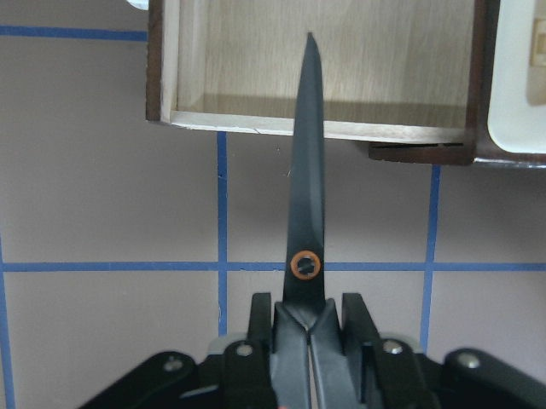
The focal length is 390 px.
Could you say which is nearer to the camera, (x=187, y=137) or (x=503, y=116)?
(x=503, y=116)

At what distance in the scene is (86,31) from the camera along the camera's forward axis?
40.3cm

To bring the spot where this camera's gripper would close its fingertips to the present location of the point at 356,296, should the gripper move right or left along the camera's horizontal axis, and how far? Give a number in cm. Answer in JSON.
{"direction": "right", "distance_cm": 2.0}

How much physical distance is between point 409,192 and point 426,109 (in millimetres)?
150

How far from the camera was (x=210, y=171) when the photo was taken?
42.7cm

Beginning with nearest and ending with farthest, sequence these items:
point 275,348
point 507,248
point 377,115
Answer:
point 275,348 < point 377,115 < point 507,248

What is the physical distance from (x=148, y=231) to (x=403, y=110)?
0.285 m

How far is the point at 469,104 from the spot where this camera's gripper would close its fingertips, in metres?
0.161

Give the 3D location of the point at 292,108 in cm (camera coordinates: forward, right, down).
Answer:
(32.0, 1.3, -7.7)

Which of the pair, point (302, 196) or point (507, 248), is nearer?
point (302, 196)

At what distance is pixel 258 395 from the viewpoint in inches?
3.46

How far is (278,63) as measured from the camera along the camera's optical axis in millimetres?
315

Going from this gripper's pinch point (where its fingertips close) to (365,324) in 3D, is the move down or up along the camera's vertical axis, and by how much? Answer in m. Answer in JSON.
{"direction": "up", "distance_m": 0.018}

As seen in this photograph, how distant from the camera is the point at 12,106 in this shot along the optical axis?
1.326 ft

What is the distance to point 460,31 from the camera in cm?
31.1

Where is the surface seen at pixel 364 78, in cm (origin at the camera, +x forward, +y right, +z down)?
(31.6, 7.0, -10.0)

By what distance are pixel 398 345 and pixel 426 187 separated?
14.39 inches

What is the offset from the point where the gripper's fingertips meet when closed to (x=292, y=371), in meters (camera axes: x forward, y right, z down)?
(-0.024, -0.006, 0.000)

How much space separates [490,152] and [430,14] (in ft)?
0.498

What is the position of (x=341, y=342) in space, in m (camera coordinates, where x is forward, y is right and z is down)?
(0.142, 0.023, 0.050)

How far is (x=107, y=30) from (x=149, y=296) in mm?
284

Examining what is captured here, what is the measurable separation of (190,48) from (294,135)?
0.181 metres

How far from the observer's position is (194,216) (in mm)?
430

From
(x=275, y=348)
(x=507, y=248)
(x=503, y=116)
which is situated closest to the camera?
(x=275, y=348)

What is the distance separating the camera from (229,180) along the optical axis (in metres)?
0.430

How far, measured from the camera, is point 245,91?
1.037ft
